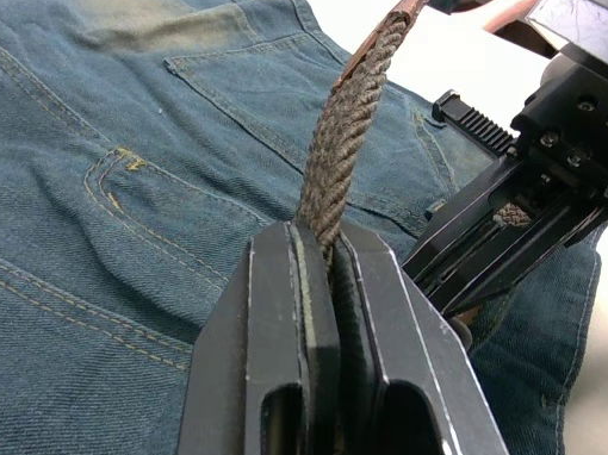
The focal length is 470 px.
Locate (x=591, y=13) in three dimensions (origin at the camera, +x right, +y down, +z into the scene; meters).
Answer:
(0.070, -0.052, 0.114)

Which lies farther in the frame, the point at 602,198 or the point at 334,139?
the point at 602,198

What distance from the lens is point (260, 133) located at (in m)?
0.286

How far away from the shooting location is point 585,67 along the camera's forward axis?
14.8 cm

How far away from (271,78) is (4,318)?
24.9cm

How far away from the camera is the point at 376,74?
0.097 metres

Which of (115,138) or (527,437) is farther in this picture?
(115,138)

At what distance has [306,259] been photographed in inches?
2.91

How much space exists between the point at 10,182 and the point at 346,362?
192 mm

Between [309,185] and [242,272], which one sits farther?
[309,185]

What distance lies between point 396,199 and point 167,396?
0.556ft

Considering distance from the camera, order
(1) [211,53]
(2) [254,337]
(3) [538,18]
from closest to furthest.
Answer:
1. (2) [254,337]
2. (3) [538,18]
3. (1) [211,53]

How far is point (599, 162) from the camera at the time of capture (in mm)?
148

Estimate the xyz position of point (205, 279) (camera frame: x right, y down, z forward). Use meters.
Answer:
(-0.039, 0.020, 0.188)

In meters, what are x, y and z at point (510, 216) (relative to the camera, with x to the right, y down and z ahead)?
(0.073, -0.004, 0.168)

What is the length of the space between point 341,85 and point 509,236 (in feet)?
0.288

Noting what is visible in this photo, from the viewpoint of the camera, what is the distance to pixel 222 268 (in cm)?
19.5

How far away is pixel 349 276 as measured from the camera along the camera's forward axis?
0.232 ft

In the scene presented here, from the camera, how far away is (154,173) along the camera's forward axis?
227mm

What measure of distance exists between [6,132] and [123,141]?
5.3 cm

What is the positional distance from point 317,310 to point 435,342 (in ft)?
0.053

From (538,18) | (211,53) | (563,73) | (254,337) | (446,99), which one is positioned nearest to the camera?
(254,337)

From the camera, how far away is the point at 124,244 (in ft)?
0.624
